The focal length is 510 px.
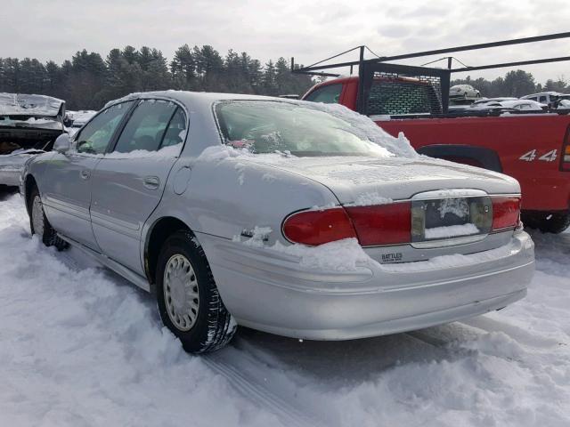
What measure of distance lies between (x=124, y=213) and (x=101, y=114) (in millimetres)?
1498

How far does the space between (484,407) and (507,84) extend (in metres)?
68.5

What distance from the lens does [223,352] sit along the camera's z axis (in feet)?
9.71

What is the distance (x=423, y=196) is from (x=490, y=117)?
2730 mm

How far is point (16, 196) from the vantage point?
869 cm

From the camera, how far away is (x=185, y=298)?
9.58 feet

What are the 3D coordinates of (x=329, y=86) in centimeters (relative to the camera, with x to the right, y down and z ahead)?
(60, -172, 695)

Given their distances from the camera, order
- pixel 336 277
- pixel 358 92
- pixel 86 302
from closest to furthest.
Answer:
1. pixel 336 277
2. pixel 86 302
3. pixel 358 92

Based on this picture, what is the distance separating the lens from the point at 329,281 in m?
2.21

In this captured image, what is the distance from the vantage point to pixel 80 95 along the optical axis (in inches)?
3029

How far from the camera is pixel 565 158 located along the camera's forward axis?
14.4 ft

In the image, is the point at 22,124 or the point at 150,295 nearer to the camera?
the point at 150,295

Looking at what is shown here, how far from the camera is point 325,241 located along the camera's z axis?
7.41ft

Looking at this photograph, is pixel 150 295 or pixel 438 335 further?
pixel 150 295

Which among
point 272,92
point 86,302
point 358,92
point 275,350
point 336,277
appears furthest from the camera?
point 272,92

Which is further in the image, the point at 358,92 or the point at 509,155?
the point at 358,92

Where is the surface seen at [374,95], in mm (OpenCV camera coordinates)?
(1105, -1457, 6340)

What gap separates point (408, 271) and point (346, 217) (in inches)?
15.3

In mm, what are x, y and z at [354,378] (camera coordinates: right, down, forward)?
(359, 849, 2639)

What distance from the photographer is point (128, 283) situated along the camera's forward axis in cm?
401

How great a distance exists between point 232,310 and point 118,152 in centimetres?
179

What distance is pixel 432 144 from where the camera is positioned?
5.21 meters

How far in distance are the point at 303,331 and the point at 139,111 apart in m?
2.29
